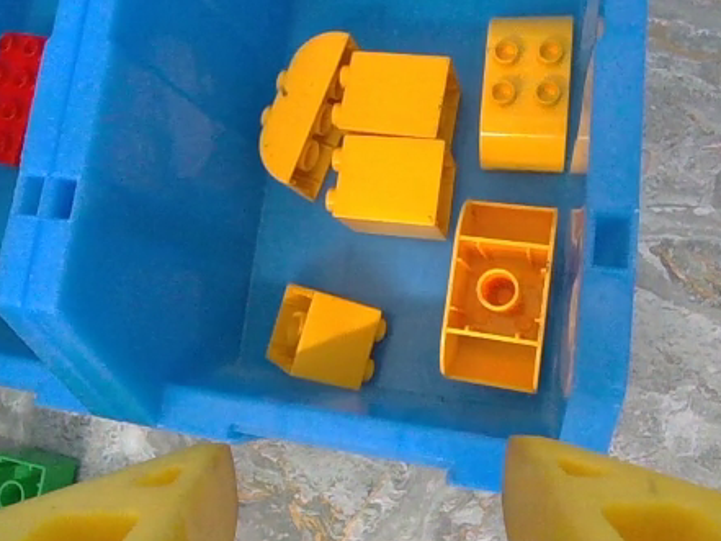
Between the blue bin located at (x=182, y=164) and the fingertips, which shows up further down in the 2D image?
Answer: The fingertips are further down in the 2D image.
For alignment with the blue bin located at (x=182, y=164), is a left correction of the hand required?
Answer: Yes
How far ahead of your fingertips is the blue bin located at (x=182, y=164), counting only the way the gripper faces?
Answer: 0.138 metres in the pointing direction.
